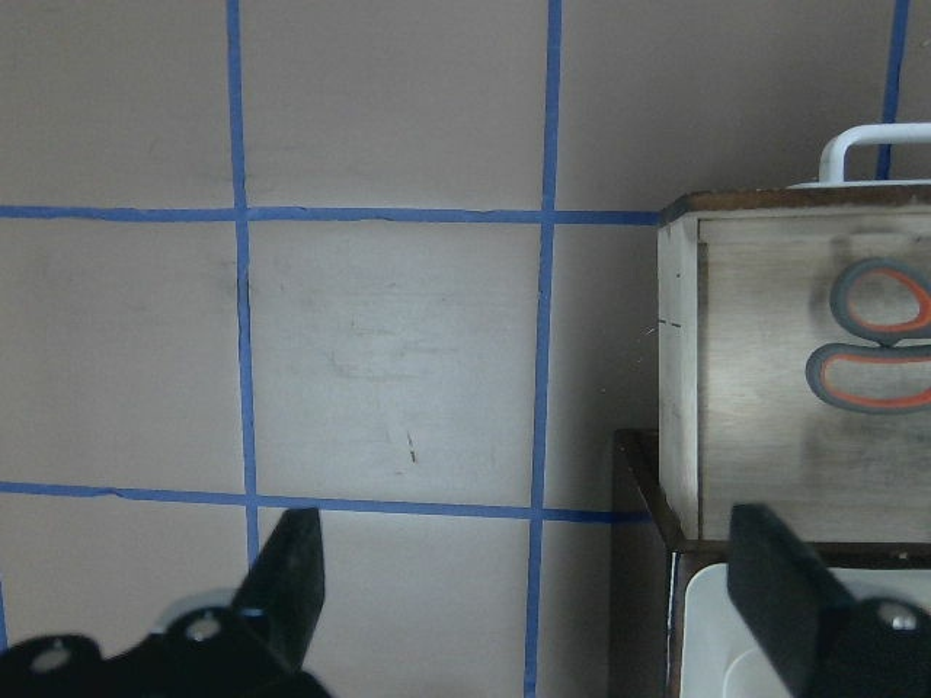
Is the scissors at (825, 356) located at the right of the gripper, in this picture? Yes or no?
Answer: yes
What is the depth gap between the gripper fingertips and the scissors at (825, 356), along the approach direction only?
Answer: ~24.0 centimetres
